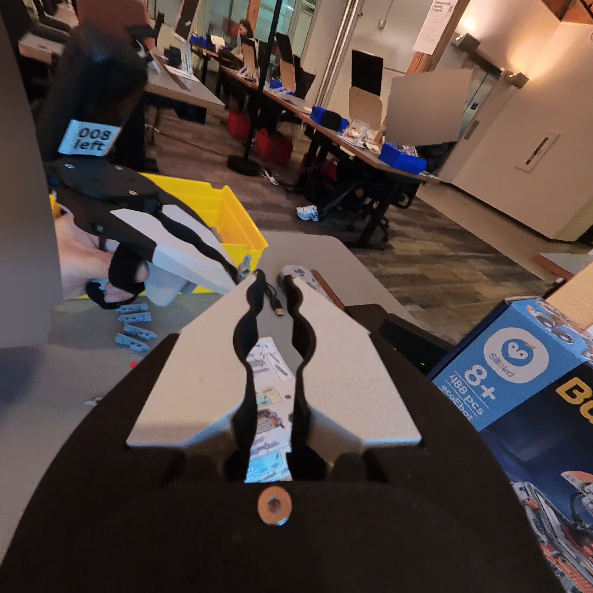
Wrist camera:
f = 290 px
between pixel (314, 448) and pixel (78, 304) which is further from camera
pixel (78, 304)
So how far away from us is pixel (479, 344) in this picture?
27.5cm
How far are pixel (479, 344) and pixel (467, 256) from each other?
380.9cm
